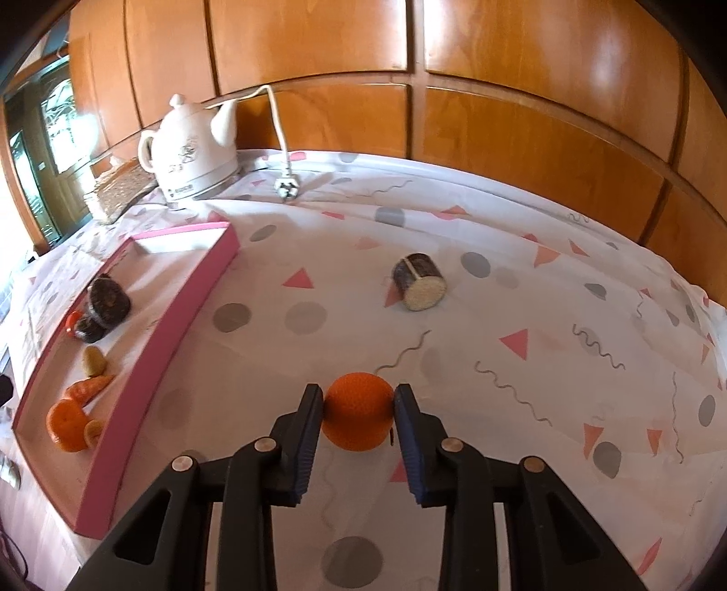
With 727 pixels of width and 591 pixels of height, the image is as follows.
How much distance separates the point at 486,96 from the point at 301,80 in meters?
0.27

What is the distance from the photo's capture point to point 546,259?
0.22 metres

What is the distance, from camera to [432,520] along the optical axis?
4.46 inches

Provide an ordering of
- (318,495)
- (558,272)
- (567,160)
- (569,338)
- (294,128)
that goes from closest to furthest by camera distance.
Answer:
(318,495) < (569,338) < (558,272) < (567,160) < (294,128)

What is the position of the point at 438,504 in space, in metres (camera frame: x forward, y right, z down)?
(0.063, 0.023, 0.053)

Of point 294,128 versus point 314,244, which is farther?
point 294,128

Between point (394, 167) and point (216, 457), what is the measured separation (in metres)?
0.39

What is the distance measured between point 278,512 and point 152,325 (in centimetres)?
18.7

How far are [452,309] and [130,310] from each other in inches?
11.87

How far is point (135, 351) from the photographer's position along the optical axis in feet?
0.59

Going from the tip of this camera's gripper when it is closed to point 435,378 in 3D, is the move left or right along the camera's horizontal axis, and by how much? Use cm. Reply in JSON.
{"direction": "right", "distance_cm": 4.9}

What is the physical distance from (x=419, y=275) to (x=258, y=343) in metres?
0.12

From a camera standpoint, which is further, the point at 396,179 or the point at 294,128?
the point at 294,128

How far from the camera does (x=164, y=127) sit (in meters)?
0.29

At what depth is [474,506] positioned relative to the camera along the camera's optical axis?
0.169 feet

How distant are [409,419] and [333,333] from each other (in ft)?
0.36

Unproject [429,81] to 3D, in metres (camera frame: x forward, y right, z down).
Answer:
(0.258, 0.094, -0.307)

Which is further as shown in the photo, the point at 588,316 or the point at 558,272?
the point at 558,272

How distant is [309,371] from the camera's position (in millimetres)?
173

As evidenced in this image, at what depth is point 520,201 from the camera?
0.30 m

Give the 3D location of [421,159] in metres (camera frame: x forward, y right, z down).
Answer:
(0.348, 0.092, -0.226)

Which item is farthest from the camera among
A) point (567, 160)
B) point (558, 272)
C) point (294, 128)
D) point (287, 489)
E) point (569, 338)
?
point (294, 128)

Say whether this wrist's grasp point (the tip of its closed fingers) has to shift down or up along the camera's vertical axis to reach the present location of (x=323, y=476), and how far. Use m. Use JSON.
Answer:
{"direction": "down", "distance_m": 0.048}

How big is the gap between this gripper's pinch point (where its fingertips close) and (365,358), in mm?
52

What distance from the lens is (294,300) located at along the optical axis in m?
0.21

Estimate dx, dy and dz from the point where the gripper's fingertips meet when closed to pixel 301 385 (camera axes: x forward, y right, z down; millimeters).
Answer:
(37, -36, 5)

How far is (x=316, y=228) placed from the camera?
271mm
